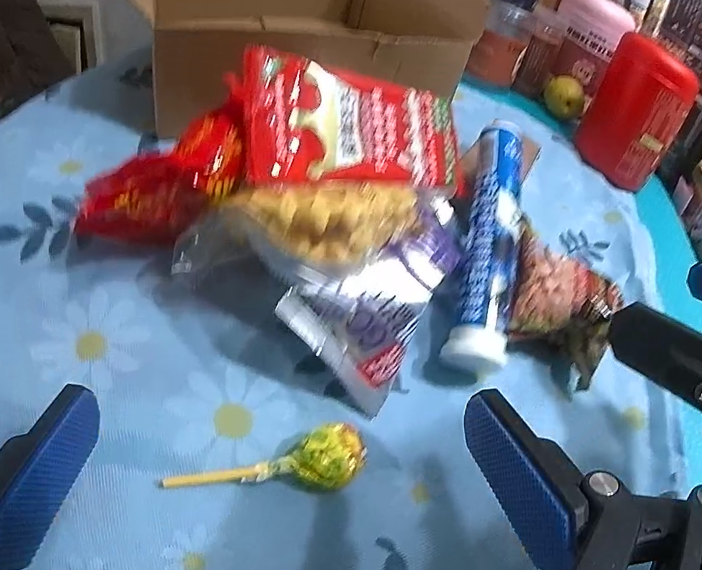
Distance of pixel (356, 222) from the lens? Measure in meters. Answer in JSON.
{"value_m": 0.161}
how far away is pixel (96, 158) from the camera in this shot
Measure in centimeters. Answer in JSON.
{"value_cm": 23.5}
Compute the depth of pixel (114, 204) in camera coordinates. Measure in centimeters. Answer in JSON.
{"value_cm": 15.3}
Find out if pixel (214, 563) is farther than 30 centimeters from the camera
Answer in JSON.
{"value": false}
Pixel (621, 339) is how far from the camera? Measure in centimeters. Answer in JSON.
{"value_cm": 11.3}
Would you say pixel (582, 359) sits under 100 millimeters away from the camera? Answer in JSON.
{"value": false}
